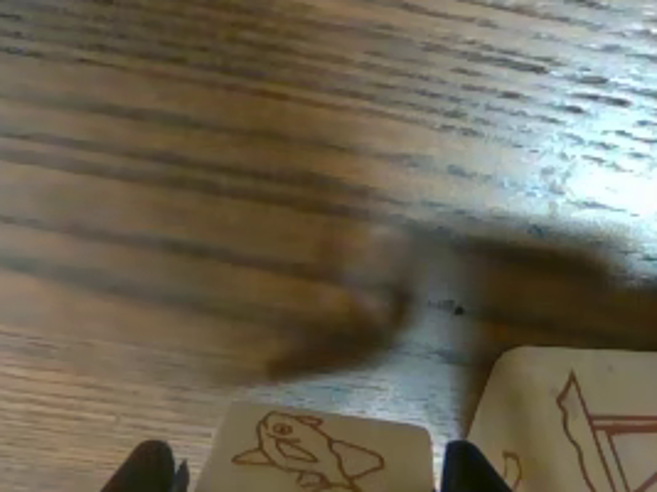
Between pixel (60, 436) and the green-faced block seen at (316, 471), the one that comes first in depth is the green-faced block seen at (316, 471).
The green-faced block seen at (316, 471) and the sailboat block seen at (606, 456) sit about 4 centimetres from each other.
The camera is separated from the sailboat block seen at (606, 456) by 10 centimetres.
Pixel (92, 65) and pixel (92, 419) differ in depth, and the closer of them is pixel (92, 65).
